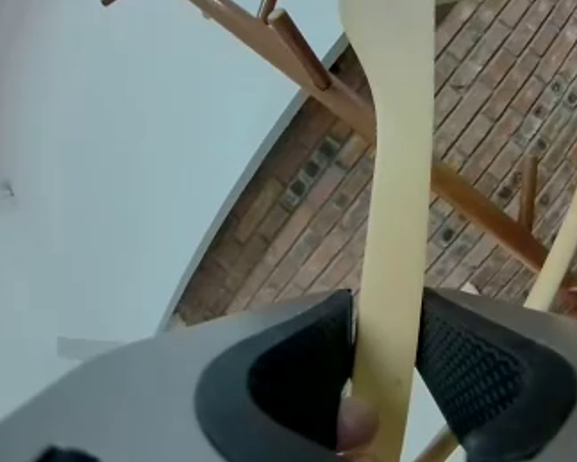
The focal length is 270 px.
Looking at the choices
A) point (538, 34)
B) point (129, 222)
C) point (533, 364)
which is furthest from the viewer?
point (129, 222)

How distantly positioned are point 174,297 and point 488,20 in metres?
1.211

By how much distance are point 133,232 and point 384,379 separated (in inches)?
34.83

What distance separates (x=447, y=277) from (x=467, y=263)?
0.072 meters

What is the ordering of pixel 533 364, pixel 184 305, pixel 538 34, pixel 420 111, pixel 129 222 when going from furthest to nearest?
1. pixel 184 305
2. pixel 129 222
3. pixel 538 34
4. pixel 420 111
5. pixel 533 364

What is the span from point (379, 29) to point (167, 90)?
2.305ft

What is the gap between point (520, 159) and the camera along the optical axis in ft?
1.702

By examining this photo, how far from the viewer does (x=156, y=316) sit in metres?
0.924

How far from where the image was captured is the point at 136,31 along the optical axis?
2.010 ft

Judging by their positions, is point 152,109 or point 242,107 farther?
point 152,109

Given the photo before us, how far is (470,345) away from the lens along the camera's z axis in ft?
0.201

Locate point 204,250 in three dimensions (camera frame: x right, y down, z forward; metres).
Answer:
(-0.239, 0.059, 0.812)

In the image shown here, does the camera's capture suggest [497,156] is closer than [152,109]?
Yes

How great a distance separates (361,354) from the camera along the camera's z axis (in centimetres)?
9.3

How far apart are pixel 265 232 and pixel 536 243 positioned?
705 mm

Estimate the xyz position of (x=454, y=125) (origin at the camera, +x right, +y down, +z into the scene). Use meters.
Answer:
(0.412, -0.258, 0.554)

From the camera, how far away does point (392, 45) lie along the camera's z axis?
0.086m

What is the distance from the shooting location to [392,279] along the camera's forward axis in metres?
0.090

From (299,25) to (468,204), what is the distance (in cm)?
51.7

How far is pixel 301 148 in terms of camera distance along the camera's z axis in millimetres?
711

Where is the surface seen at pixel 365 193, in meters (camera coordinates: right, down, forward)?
(0.201, -0.096, 0.695)

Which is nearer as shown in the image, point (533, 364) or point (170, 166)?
point (533, 364)

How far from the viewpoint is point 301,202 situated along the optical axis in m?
0.767
